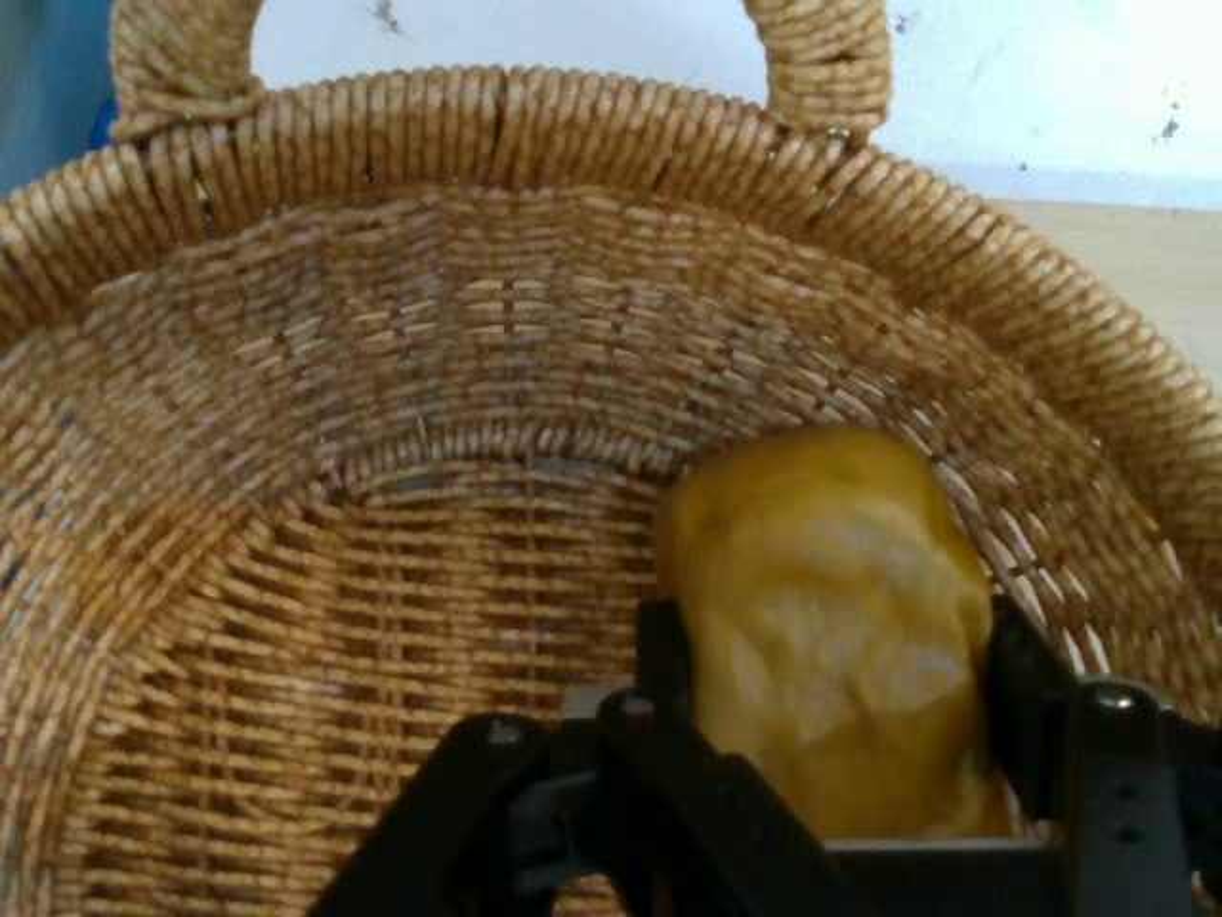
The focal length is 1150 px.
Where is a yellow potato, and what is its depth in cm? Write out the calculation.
Position in the image: (831, 619)
Endpoints: (692, 652), (992, 624)
Size in pixels = √((992 - 692)² + (652 - 624)²) = 301 px
Real size ≈ 4.3 cm
Depth = focal length · real size / size in pixels = 1150 · 4.3 / 301 = 16.4 cm
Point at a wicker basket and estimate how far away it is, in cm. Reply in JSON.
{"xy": [382, 381], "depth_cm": 22.3}
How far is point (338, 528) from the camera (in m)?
0.23
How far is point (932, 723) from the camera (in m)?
0.16
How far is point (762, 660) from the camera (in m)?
0.16
